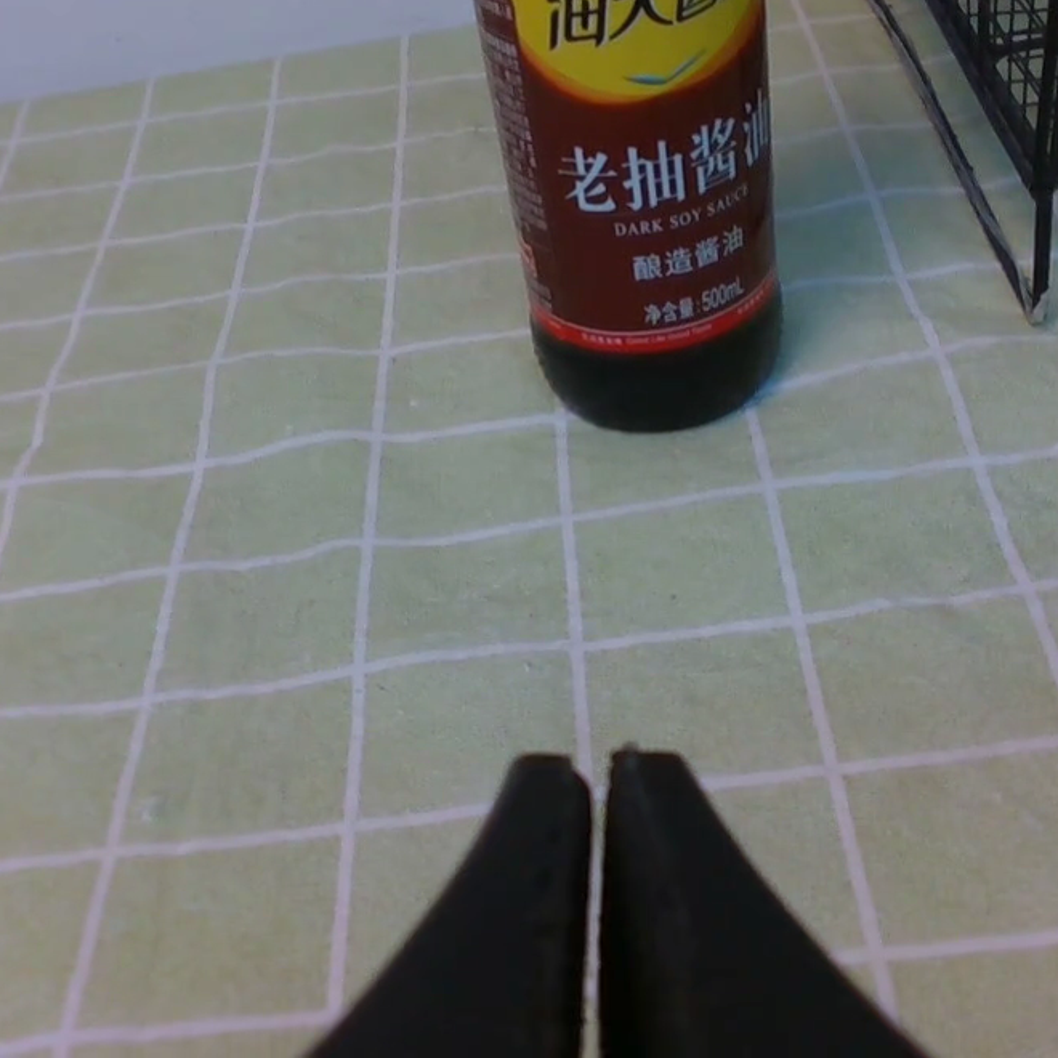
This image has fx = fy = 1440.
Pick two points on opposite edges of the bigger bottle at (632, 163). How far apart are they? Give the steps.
Physical size ≈ 5.9 cm
Edges: (507, 170), (769, 157)
Apparent size = sqrt((769 - 507)^2 + (170 - 157)^2) = 262 px
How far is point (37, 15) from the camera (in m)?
0.528
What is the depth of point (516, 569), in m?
0.331
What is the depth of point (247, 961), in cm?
26.6
